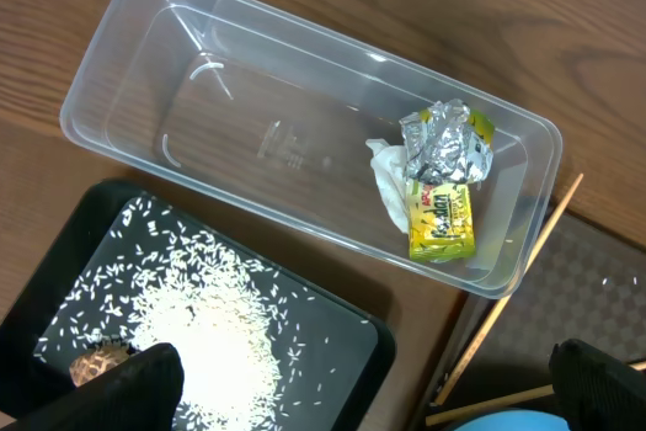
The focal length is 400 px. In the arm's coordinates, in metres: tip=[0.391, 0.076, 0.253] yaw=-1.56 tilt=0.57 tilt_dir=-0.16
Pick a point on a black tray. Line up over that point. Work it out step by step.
Black tray: at (340, 338)
Where the gripper would land: (334, 291)
Error right in the picture ≈ 0.007 m
Error up in the picture ≈ -0.040 m
Picture right, in the arm's axes = (cos(yaw), sin(yaw)) = (cos(-1.56), sin(-1.56)) = (0.011, -1.000)
Picture up, in the arm's axes = (-sin(yaw), cos(yaw)) = (1.000, 0.011)
Move = error right × picture right + error up × picture up = 0.007 × (0.011, -1.000) + (-0.040) × (1.000, 0.011) = (-0.040, -0.007) m
Target = tip + move = (0.391, 0.076) + (-0.040, -0.007) = (0.351, 0.069) m
Distance to move = √((-0.040)² + (-0.007)²) = 0.041 m
Lined up already (within 0.02 m)? 0.041 ≥ 0.02, so no
